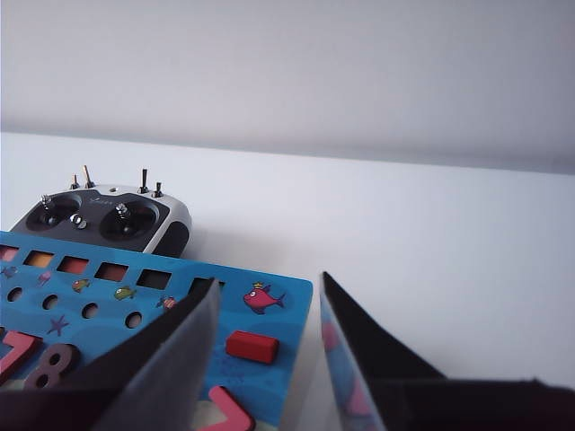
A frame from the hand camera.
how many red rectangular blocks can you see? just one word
one
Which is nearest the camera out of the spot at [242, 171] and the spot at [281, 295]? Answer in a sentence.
From the camera's viewpoint, the closer of the spot at [242, 171] and the spot at [281, 295] is the spot at [281, 295].
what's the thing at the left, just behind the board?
it's a grey and black radio controller with sticks and switches.
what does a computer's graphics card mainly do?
renders images for the display
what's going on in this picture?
a blue kids' puzzle board with fish pictures and number pieces sits on a white surface in front of a radio controller, with dark gripper fingers in the foreground.
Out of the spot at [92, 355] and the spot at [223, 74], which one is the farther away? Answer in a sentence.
Comparing how far the spot at [92, 355] and the spot at [223, 74] are from the camera, the farther is the spot at [223, 74].
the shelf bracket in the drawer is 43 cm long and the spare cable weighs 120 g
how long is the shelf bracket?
the shelf bracket is 43 cm long.
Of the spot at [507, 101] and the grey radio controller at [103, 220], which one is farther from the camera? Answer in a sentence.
Ranking the grey radio controller at [103, 220] and the spot at [507, 101] by depth, the farther comes out as the spot at [507, 101].
